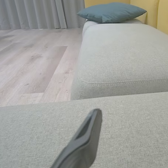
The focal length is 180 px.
What is the distance between the camera and the spot at pixel <145, 15>? Answer in cm. Leave out the unit. 170.0
What distance is the spot at pixel <34, 6> from the camera at? Answer in cm. Leave out the unit. 355.6
Distance from camera to the spot at pixel <103, 162>: does it exceed 12 cm? True or false? true
Which is at a greater distance from the camera, the spot at pixel <135, 3> or the spot at pixel <115, 159>? spot at pixel <135, 3>
